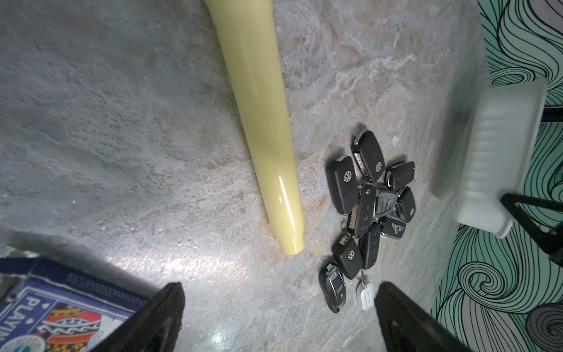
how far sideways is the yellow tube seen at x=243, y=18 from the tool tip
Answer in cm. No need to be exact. 2 cm left or so.
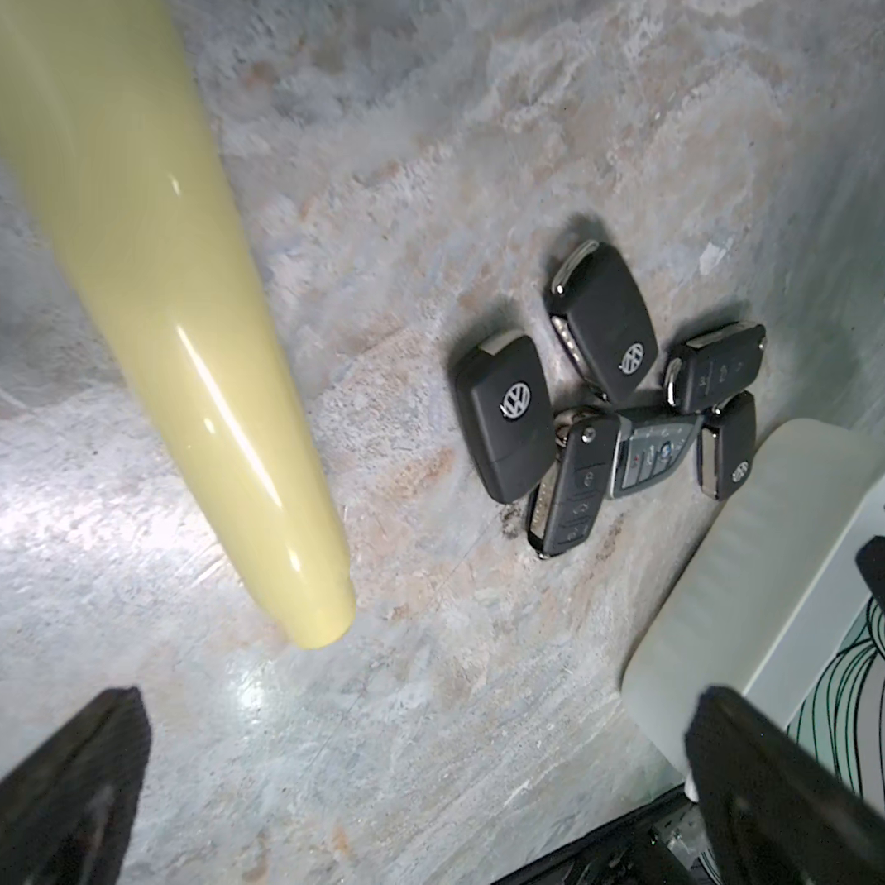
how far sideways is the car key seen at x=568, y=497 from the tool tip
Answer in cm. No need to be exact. 7 cm right or so.
